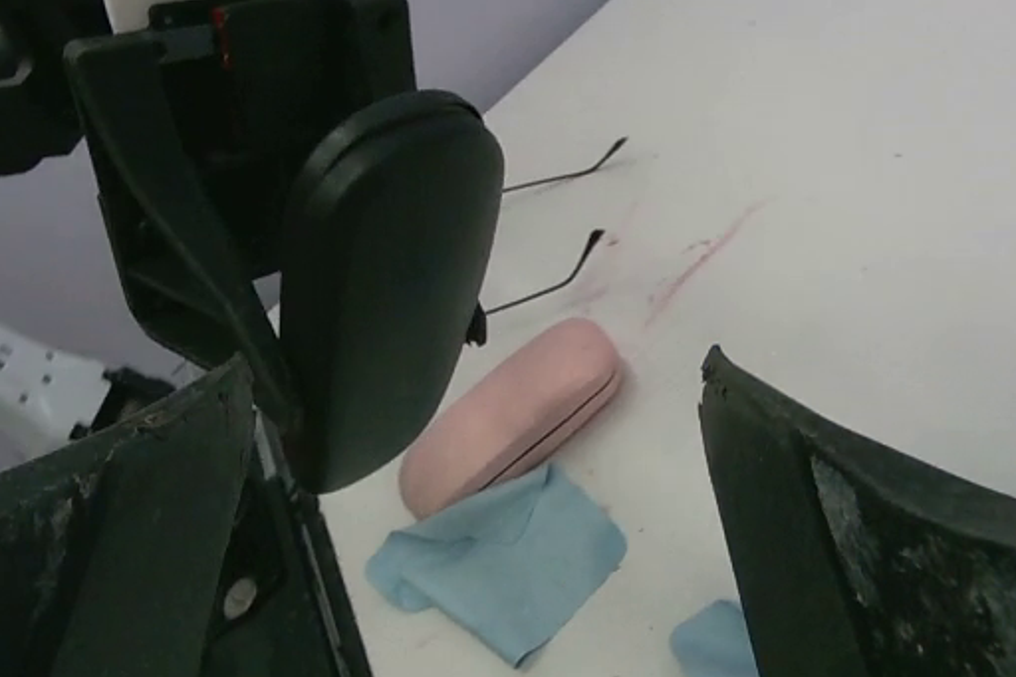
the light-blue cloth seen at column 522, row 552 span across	9.8 cm.
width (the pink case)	6.2 cm.
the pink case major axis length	15.5 cm.
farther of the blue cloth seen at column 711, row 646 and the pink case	The pink case.
